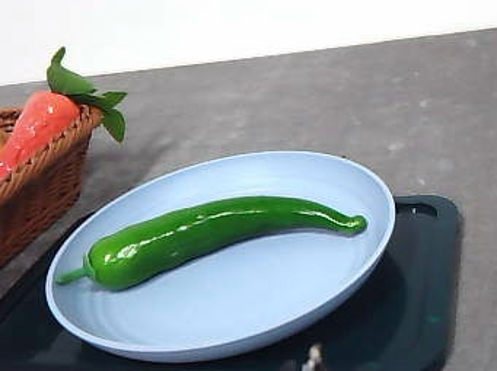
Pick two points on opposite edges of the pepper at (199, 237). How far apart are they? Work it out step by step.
True size ≈ 14.4 cm
Edges: (84, 265), (330, 206)
Apparent size = √((330 - 84)² + (265 - 206)²) = 253 px
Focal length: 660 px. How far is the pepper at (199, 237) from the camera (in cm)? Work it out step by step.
Depth = focal length × true size / apparent size = 660 × 14.4 / 253 = 37.6 cm
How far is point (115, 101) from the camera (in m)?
0.517
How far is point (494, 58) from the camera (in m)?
0.607
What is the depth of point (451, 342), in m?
0.308
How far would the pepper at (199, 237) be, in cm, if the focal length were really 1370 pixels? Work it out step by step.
Depth = focal length × true size / apparent size = 1370 × 14.4 / 253 = 78.0 cm
